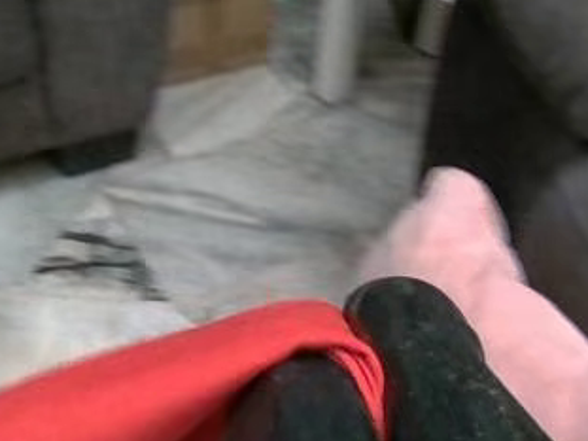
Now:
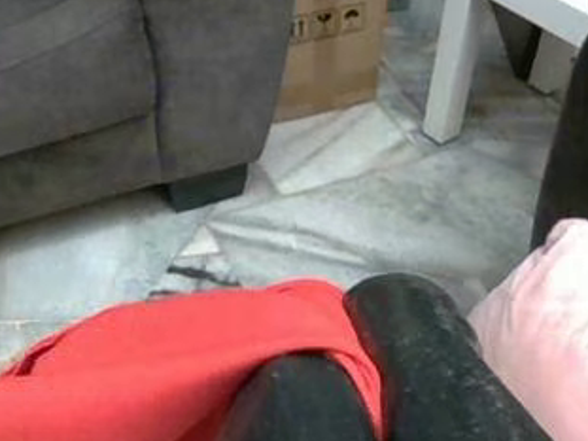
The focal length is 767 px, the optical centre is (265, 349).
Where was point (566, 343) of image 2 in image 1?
[444, 287]
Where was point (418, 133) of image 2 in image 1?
[309, 95]
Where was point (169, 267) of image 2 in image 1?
[62, 233]
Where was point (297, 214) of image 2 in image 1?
[192, 177]
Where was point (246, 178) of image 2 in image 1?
[137, 142]
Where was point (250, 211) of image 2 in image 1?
[144, 174]
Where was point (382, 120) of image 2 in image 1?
[273, 82]
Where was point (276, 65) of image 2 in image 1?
[161, 25]
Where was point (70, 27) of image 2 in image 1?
out of view
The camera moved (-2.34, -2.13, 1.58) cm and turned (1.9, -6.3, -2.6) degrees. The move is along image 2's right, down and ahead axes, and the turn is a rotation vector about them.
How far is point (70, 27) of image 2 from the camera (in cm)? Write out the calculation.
Match in image 1: out of view, so can't triangulate
Estimated depth ≈ 94.1 cm
